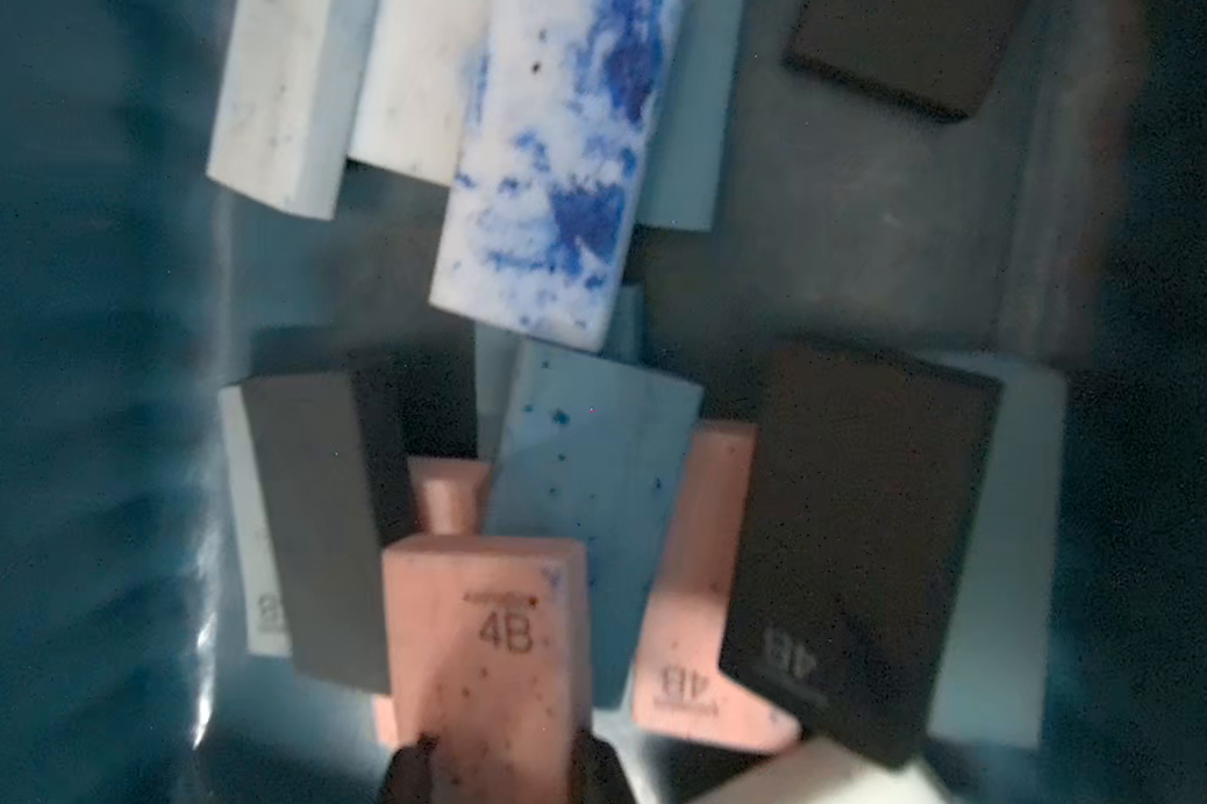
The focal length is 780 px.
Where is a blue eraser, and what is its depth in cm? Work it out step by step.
Pixel: (599, 420)
Edge pixels: (488, 502), (663, 547)
Span in the image = √((663 - 488)² + (547 - 502)²) = 181 px
Real span ≈ 2.5 cm
Depth = focal length · real span / span in the image = 780 · 2.5 / 181 = 10.8 cm
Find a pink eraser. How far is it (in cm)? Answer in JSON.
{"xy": [483, 598], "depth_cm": 9.2}
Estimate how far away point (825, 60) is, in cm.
10.1
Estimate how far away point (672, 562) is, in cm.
11.4
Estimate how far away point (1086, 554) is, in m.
0.101
